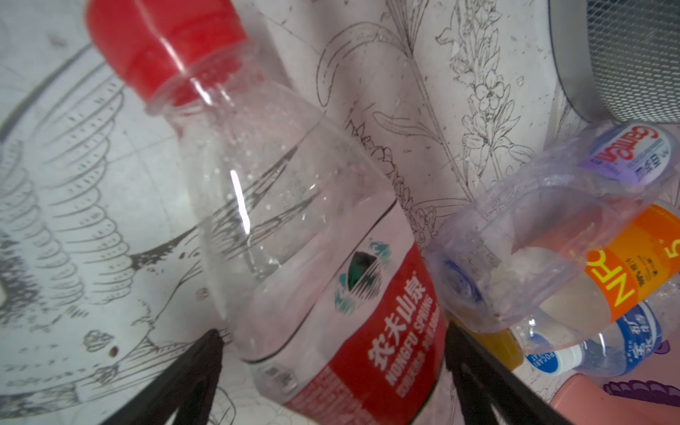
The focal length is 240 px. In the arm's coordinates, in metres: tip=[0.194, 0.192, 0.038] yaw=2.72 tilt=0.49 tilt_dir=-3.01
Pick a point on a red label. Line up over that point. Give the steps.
Red label: pixel (367, 331)
Where the gripper would land: (335, 344)
Error right in the image ≈ 0.005 m
Error up in the image ≈ 0.015 m
Image right, in the arm's axes = (cos(yaw), sin(yaw)) = (cos(2.72), sin(2.72)) = (-0.912, 0.409)
Image up, in the arm's axes = (-sin(yaw), cos(yaw)) = (-0.409, -0.912)
Move = error right × image right + error up × image up = 0.005 × (-0.912, 0.409) + 0.015 × (-0.409, -0.912) = (-0.011, -0.012) m
Goal = tip + move = (0.194, 0.192) + (-0.011, -0.012) = (0.183, 0.180) m
Distance to move = √((-0.011)² + (-0.012)²) = 0.016 m
Lined up to begin with (within 0.02 m)? 0.016 < 0.02, so yes
